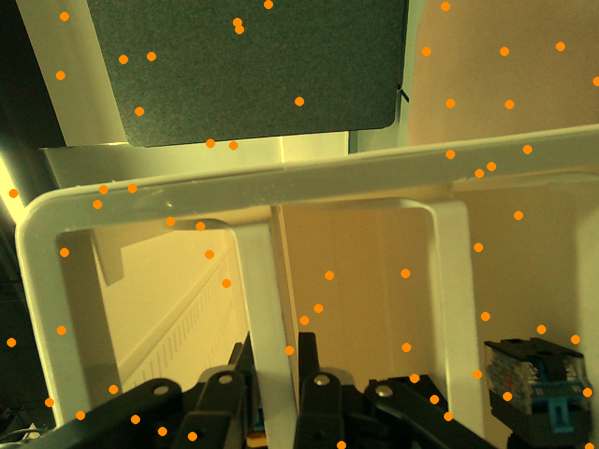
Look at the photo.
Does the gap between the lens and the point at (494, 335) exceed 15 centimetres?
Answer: yes
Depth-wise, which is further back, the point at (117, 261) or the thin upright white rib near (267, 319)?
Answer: The point at (117, 261), by depth.
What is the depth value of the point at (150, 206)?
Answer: About 11.1 centimetres.
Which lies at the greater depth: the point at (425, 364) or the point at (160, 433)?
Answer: The point at (425, 364) is the more distant one.
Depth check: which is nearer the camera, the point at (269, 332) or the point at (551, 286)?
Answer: The point at (269, 332), I think.
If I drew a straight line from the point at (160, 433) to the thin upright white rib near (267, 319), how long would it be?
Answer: They're about 4.5 centimetres apart.
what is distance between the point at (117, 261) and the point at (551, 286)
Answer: That's roughly 19.7 centimetres.
